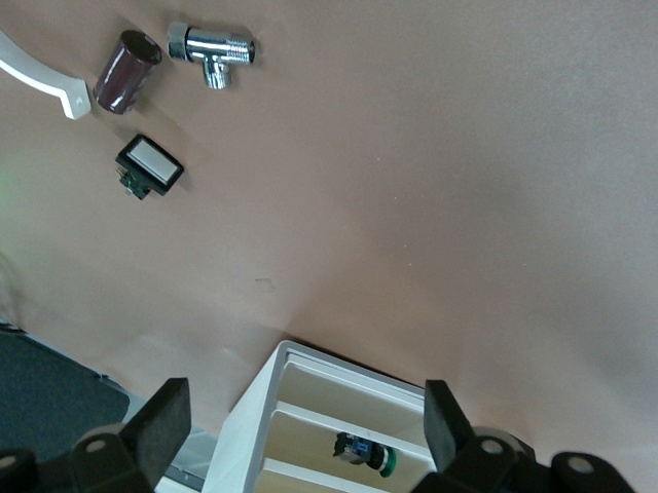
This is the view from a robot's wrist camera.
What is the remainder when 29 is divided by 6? The remainder is 5.
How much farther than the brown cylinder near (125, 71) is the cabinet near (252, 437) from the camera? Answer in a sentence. The distance from the camera to the cabinet near (252, 437) minus the distance to the brown cylinder near (125, 71) comes out to 0.176 m.
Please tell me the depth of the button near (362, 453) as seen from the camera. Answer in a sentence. From where the picture was taken, the button near (362, 453) is about 0.509 m away.
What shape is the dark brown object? The dark brown object is a cylinder.
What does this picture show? A gripper's black fingers are above a beige surface with a few small objects on it and a white compartment unit holding a black and green part.
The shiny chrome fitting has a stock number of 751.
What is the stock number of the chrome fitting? 751
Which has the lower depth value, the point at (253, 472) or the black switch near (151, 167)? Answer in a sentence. In the depth comparison of the point at (253, 472) and the black switch near (151, 167), the closer one is the black switch near (151, 167).
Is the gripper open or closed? It is open.
